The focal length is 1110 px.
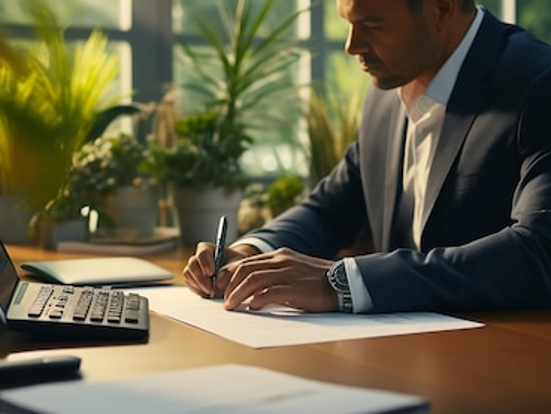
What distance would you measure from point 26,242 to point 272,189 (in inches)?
28.6

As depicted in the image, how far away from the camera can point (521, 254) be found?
6.39 ft

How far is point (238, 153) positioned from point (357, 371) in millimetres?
1867

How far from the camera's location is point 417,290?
5.90 feet

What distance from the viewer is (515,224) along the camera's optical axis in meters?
2.05

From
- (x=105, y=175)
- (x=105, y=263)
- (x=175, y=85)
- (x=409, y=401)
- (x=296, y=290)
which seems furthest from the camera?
(x=175, y=85)

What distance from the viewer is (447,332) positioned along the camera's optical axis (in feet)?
5.22

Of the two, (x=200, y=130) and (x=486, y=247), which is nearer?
(x=486, y=247)

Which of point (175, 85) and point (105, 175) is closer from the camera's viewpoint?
point (105, 175)

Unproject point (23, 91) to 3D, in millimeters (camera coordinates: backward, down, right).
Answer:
(-332, -35, -76)

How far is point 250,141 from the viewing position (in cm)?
315

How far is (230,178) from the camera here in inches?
121

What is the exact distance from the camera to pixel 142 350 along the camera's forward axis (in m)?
1.45

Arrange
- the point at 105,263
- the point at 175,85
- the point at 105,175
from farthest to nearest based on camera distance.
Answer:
the point at 175,85 → the point at 105,175 → the point at 105,263

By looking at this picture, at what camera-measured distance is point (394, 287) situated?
179 cm

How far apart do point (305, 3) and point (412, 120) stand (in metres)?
2.22

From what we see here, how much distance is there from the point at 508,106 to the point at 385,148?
0.44 m

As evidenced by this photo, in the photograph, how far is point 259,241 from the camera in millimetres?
2362

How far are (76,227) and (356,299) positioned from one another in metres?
1.38

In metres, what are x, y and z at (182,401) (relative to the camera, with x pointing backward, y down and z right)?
(-1.02, 0.18, -0.09)

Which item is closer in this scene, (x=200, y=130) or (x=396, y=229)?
(x=396, y=229)

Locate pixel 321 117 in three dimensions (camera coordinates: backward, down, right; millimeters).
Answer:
(-3426, -277, 143)

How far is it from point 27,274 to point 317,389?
54.6 inches
